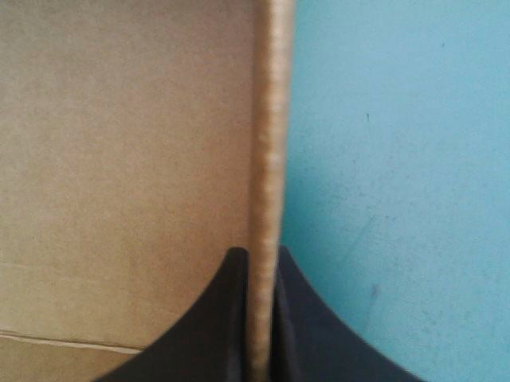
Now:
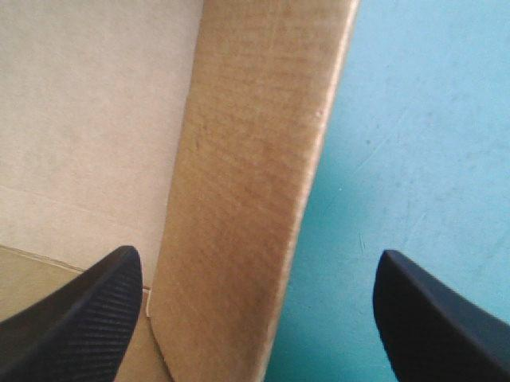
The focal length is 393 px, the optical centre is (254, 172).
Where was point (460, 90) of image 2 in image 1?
[312, 165]
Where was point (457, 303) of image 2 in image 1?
on the gripper
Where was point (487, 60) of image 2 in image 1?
[325, 148]
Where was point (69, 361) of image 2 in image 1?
on the gripper
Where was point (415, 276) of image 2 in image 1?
on the gripper
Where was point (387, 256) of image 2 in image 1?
on the gripper
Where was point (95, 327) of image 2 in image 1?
on the gripper
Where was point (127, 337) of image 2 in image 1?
on the gripper
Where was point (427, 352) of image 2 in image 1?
on the gripper
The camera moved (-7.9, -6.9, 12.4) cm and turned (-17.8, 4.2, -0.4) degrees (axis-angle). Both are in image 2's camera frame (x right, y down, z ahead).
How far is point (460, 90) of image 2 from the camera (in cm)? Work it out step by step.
Match in image 1: (312, 165)
Lens distortion: small
Without the rotation = (312, 165) rotated by (17.8, -4.2, 0.4) degrees = (285, 39)
Disparity in x = 285 - 460 = -175 px
Pixels from centre = 285 - 254 = 31 px
Depth = (focal length × move right - pixels from centre × move ahead) / disparity = (393 × (-7.9) - 31 × 12.4) / (-175) = (-3104.7 - 384.4) / (-175) = -3489.1 / (-175) = 19.9 cm
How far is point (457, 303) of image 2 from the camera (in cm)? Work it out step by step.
Match in image 1: it moves with the camera, so can't triangulate
Estimated depth ≈ 8.9 cm
